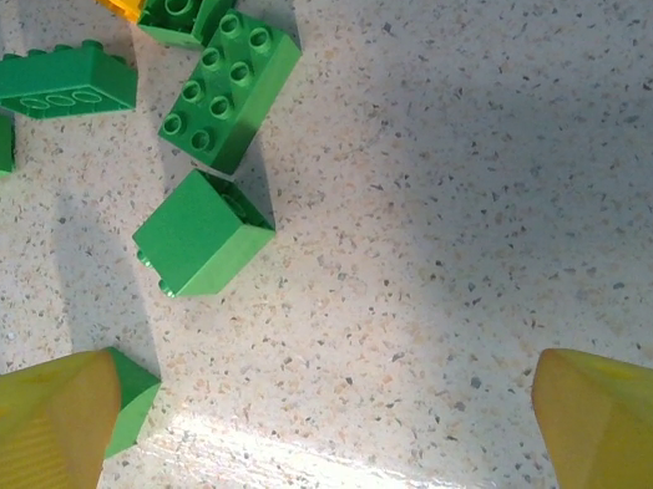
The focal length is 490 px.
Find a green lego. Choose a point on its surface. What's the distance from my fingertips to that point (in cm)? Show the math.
Where the fingertips would meet: at (324, 376), depth: about 9.3 cm
Green lego: at (206, 230), depth: about 18.1 cm
Forward = object depth - fingertip depth = 18.1 - 9.3 = 8.8 cm
Right of the fingertips: about -4.3 cm
Down from the fingertips: about -2.1 cm
Straight-line distance = sqrt(forward^2 + right^2 + down^2) = sqrt(8.8^2 + (-4.3)^2 + (-2.1)^2) = 10.0 cm
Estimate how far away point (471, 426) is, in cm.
17.2
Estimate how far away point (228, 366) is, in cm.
20.4
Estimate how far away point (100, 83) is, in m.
0.22
